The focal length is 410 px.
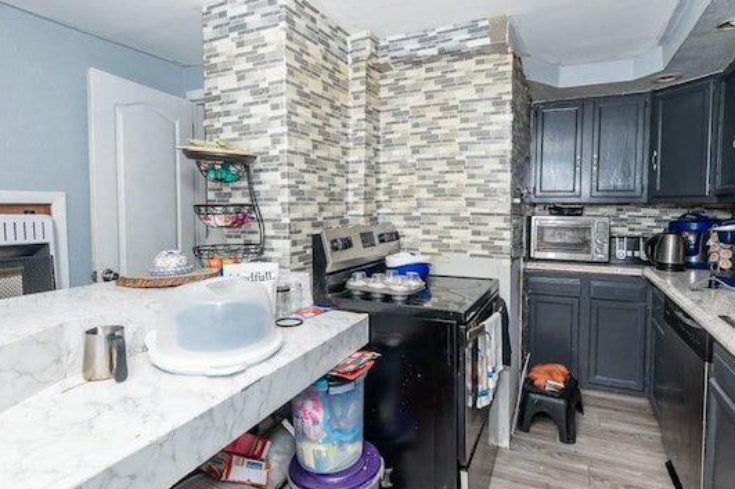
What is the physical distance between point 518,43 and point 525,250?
4.58ft

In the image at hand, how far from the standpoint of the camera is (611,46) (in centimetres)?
221

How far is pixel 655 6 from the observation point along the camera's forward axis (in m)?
1.74

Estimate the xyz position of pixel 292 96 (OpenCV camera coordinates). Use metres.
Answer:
(-0.32, -0.64, 1.75)

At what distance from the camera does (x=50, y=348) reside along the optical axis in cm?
107

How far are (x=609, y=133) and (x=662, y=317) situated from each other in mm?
1341

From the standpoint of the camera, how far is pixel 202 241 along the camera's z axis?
267cm

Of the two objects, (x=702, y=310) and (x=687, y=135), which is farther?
(x=687, y=135)

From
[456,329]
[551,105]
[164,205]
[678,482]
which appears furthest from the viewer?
[551,105]

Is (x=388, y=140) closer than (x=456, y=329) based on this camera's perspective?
No

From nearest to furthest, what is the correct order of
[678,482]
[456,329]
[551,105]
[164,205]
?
1. [456,329]
2. [678,482]
3. [164,205]
4. [551,105]

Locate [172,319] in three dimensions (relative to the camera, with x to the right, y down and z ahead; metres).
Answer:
(-0.52, 0.20, 1.14)

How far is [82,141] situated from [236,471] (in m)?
1.86

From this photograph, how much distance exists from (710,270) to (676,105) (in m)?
1.06

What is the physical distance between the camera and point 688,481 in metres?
1.67

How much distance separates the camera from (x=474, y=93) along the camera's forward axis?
211 centimetres

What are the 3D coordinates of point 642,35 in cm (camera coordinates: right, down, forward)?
(146, -111, 206)

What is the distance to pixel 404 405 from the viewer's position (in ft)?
5.23

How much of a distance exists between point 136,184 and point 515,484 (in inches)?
96.6

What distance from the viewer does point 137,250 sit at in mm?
2295

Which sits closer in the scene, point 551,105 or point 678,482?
point 678,482

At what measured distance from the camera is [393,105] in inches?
90.8

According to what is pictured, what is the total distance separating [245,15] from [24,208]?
4.56ft
